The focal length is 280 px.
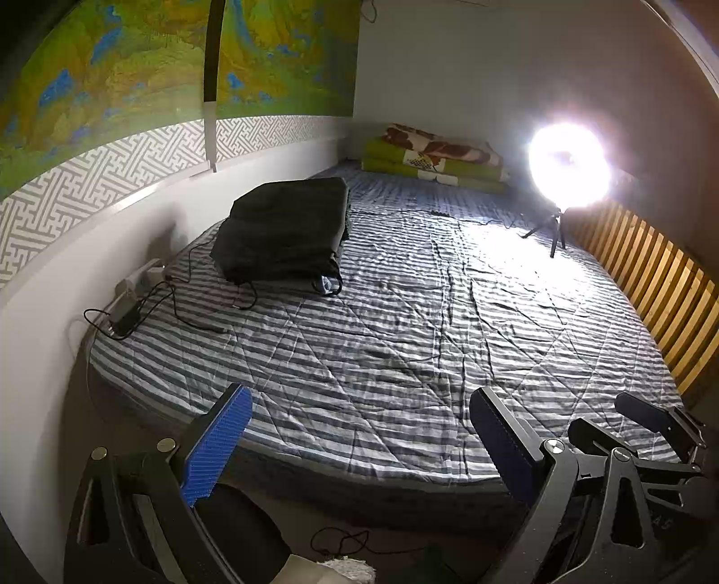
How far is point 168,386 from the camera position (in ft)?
1.205

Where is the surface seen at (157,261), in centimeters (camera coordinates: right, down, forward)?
(-55.3, -11.6, 60.2)

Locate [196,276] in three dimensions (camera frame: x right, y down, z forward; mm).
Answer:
(-428, -74, 632)

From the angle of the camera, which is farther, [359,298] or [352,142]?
[352,142]

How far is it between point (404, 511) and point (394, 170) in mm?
1805

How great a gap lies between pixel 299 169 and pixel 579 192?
1382mm

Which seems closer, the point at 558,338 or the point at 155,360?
the point at 155,360

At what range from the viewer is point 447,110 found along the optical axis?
5.359 ft

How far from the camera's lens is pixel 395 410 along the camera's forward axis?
0.385 metres

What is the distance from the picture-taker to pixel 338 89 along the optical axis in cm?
143.3

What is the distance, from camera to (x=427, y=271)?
0.724 m

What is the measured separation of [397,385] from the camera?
42.2 centimetres

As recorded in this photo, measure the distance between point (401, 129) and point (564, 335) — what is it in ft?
5.737

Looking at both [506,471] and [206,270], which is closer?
[506,471]

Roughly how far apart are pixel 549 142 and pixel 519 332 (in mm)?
793

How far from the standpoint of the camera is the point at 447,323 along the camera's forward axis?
0.560m

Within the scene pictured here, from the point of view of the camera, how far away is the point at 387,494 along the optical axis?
29.3 centimetres

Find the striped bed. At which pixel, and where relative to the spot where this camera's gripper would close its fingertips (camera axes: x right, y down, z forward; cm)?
[405,337], offset (8.6, 2.8, 38.5)

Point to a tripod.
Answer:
[555,231]
